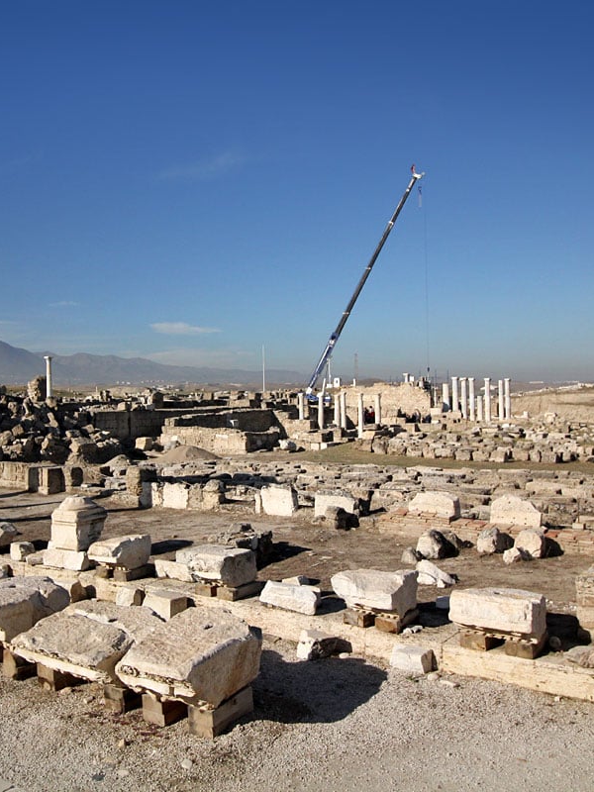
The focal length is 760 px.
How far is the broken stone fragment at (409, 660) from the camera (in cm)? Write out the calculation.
Edge pixels: (389, 660), (435, 660)
True size: about 40.6 cm
Apparent size = 435 - 389 = 46 px
Depth = focal length * true size / apparent size = 760 * 40.6 / 46 = 670.8 cm
